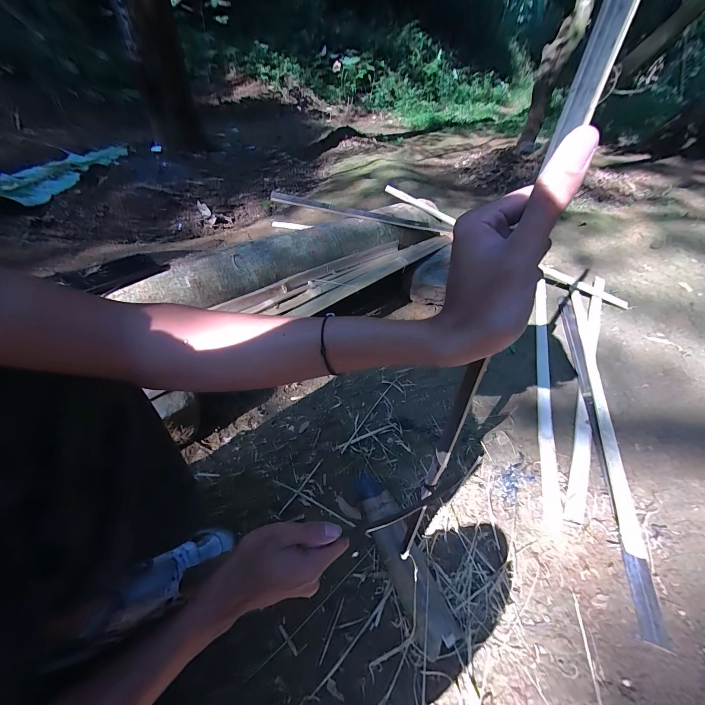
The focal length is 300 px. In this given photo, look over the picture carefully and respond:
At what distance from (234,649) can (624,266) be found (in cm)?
173.2

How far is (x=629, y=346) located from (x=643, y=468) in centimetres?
41.3

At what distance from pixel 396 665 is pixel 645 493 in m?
0.579

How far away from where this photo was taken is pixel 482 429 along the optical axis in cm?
69.6

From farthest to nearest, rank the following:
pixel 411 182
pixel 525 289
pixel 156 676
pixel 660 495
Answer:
1. pixel 411 182
2. pixel 660 495
3. pixel 156 676
4. pixel 525 289

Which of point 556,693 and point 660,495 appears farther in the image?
point 660,495

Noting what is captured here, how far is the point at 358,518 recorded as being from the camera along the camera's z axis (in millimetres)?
564

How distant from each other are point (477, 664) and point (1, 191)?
280.2 cm

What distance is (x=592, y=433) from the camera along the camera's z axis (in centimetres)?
67.7

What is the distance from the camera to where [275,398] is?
75.0cm

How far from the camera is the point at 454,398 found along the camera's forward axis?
75.2cm

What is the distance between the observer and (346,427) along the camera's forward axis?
698mm

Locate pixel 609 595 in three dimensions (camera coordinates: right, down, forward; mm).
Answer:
(427, 402, 498)

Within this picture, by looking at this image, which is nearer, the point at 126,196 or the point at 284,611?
the point at 284,611

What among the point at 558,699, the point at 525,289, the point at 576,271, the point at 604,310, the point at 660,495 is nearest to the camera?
the point at 525,289

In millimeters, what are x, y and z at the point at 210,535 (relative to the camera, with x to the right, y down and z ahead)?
(-240, 309, 507)

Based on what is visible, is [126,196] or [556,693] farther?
[126,196]

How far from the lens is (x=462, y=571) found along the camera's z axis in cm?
50.9

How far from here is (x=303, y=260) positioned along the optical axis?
30.35 inches

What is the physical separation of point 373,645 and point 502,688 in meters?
0.185

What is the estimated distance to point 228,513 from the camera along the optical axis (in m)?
0.571

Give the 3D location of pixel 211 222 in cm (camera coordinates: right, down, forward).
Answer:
(-71.9, -66.4, 153.0)

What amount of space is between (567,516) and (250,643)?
59.1cm
